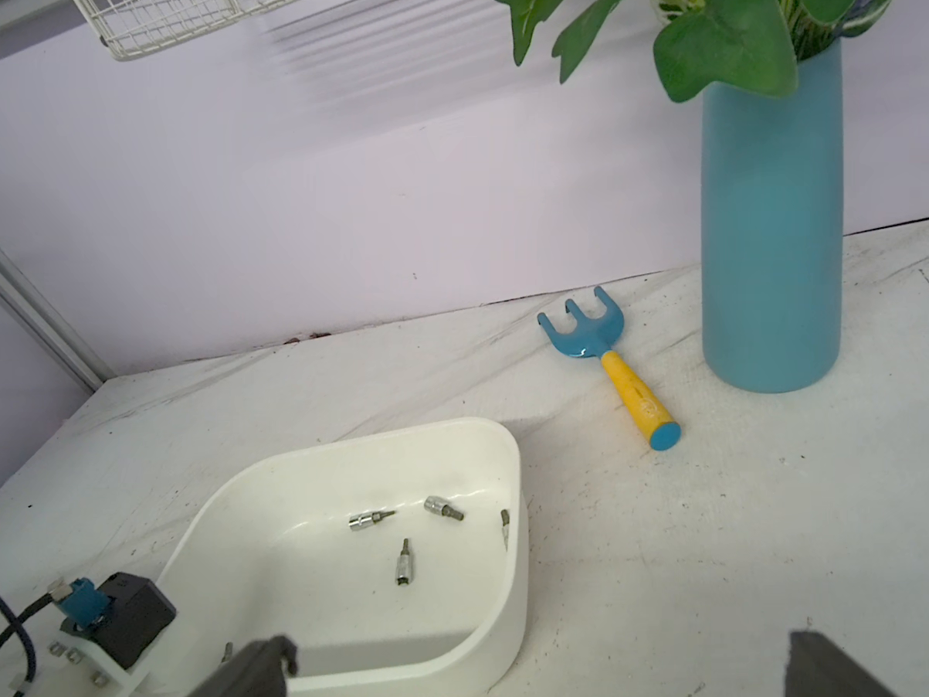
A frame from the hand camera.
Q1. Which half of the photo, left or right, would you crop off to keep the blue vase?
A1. left

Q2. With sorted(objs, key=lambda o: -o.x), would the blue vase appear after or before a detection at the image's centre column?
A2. before

